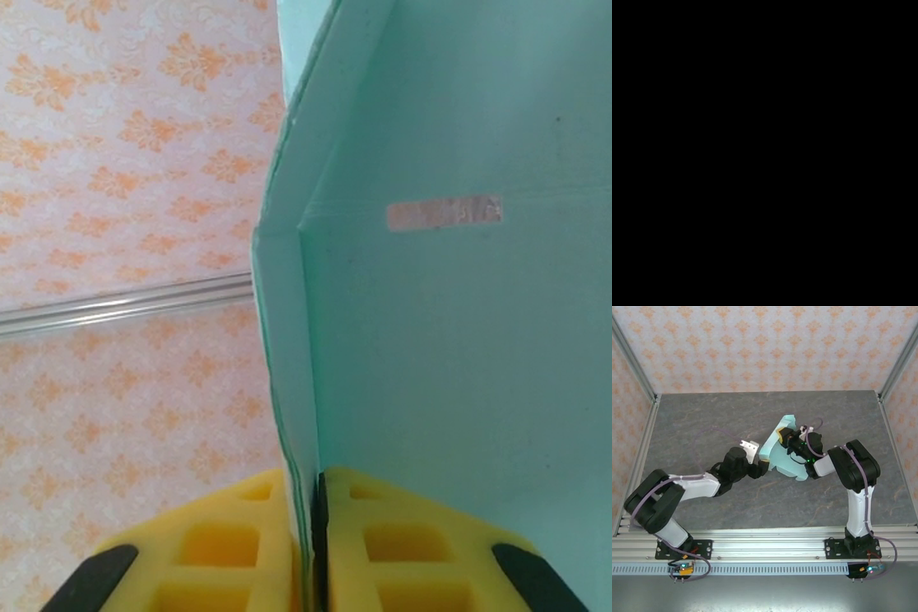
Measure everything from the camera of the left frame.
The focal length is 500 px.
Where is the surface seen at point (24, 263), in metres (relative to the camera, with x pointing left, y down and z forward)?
(0.374, -0.057, 0.664)

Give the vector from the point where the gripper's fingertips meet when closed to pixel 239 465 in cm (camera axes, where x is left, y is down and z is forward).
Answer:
(9.8, 19.7, 62.9)

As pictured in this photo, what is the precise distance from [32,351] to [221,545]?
83.9 centimetres

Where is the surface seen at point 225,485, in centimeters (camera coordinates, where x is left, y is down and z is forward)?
(11.6, 25.6, 71.4)

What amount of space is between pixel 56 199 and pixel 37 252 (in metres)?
0.13

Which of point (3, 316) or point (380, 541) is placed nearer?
point (380, 541)

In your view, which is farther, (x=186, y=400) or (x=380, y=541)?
(x=186, y=400)

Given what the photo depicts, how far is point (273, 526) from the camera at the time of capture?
0.225 feet

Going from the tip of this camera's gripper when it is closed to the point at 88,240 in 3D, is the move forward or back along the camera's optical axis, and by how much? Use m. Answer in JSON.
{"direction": "forward", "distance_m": 0.543}

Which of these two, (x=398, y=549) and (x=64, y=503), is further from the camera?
(x=64, y=503)

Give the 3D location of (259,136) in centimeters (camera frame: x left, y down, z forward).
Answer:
(4.6, -17.0, 49.7)

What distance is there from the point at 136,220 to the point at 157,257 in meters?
0.10

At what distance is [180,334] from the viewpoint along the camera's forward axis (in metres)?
0.80

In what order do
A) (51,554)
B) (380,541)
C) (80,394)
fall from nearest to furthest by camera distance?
(380,541)
(51,554)
(80,394)

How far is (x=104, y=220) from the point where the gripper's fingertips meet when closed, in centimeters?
57.7

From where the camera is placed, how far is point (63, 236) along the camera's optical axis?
0.62 metres

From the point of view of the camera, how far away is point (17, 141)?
1.504 ft

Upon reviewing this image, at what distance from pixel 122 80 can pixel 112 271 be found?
0.37m

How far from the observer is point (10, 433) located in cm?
75.3

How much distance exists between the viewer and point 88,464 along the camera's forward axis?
2.403 feet

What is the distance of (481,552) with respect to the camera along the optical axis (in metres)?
0.06

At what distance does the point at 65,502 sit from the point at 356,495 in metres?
0.77

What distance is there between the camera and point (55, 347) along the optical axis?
796mm

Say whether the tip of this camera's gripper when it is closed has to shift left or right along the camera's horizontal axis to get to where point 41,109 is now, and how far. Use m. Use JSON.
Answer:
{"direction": "left", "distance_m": 0.230}

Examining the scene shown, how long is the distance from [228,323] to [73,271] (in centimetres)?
23.8

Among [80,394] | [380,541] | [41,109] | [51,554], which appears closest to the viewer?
[380,541]

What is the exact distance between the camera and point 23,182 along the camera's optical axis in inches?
20.25
